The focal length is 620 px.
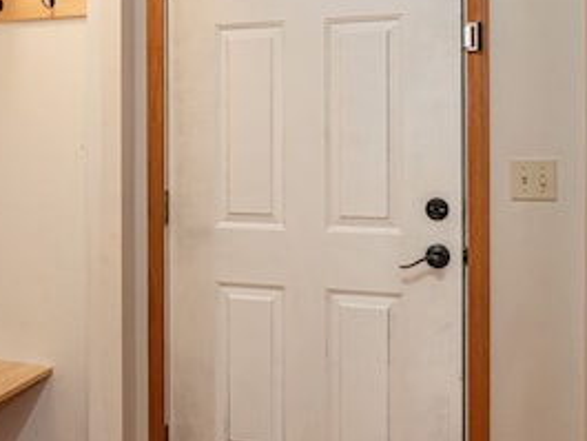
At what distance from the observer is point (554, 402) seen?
5.88ft

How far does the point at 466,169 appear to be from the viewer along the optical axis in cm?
178

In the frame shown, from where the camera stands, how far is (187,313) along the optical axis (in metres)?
2.09

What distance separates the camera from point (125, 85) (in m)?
1.97

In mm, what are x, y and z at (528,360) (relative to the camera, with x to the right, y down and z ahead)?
(648, 372, 1798)

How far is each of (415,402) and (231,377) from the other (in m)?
0.58

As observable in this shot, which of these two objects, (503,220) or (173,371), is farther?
(173,371)

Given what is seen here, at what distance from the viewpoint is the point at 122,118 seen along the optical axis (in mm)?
1971

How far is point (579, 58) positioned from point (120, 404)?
5.66ft

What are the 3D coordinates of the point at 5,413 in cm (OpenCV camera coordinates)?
(-104, 67, 234)

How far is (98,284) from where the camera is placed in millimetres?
2059

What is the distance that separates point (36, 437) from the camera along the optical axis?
2.32 m

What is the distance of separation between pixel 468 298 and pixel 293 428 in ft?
2.24

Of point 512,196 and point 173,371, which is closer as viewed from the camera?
point 512,196

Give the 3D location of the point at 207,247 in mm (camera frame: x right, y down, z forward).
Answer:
(-281, 74, 2041)

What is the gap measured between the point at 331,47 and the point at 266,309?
84 cm

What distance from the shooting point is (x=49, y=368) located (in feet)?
7.40

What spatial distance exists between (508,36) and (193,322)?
1.31 m

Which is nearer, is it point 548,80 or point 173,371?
point 548,80

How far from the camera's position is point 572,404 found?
178 centimetres

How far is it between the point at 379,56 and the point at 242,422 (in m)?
1.22
